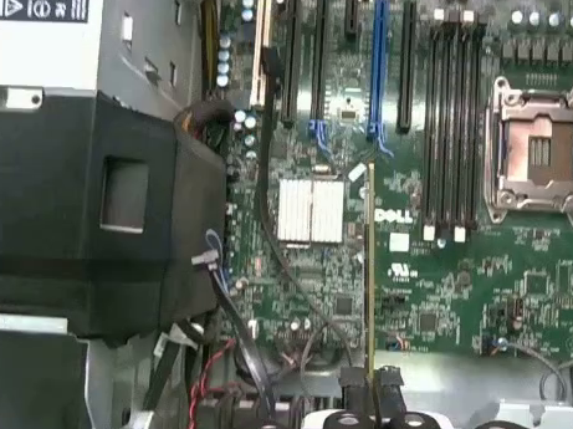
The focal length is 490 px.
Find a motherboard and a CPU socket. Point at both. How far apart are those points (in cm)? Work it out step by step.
Motherboard: at (462, 166), depth ≈ 33.9 cm
CPU socket: at (541, 134), depth ≈ 33.8 cm
Gap in the image plane ≈ 5.8 cm
Depth gap = 33.9 − 33.8 = 0.1 cm
Straight-line distance = √(gap in the image plane² + depth gap²) = √(5.8² + 0.1²) = 5.8 cm
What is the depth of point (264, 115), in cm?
33.3
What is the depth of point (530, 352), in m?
0.33
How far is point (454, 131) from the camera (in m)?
0.34
